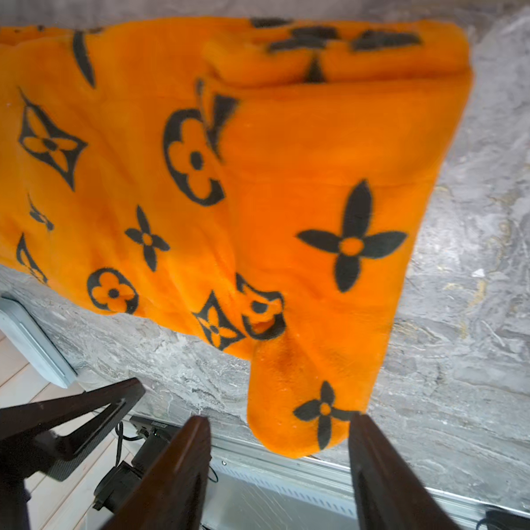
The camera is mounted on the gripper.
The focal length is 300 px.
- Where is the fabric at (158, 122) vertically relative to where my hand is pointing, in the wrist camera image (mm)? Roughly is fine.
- up: 79 mm
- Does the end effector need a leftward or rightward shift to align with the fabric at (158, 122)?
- left
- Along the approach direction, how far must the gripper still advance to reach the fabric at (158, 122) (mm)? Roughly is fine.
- 122 mm
